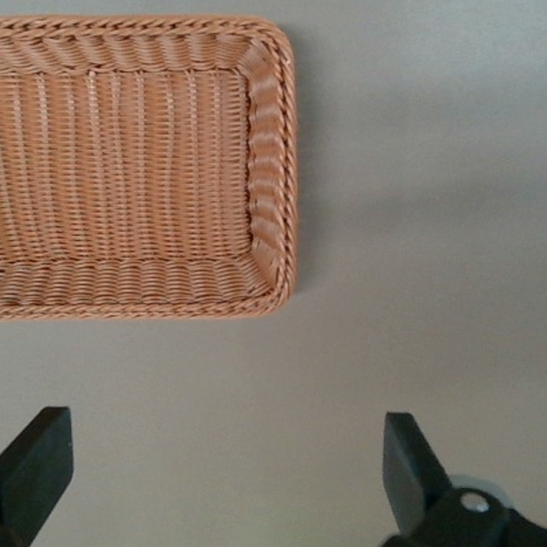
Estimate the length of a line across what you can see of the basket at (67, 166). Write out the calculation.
Real span ≈ 24.6 cm
Edge pixels: (69, 17), (69, 317)
Span in the image = 317 − 17 = 300 px
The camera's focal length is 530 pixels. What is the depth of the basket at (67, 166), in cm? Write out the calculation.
Depth = focal length × real span ÷ span in the image = 530 × 24.6 ÷ 300 = 43.5 cm
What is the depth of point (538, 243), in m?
0.524
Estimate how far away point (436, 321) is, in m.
0.543
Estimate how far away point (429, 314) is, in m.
0.541
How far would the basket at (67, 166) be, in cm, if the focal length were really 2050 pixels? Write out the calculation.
Depth = focal length × real span ÷ span in the image = 2050 × 24.6 ÷ 300 = 168.1 cm
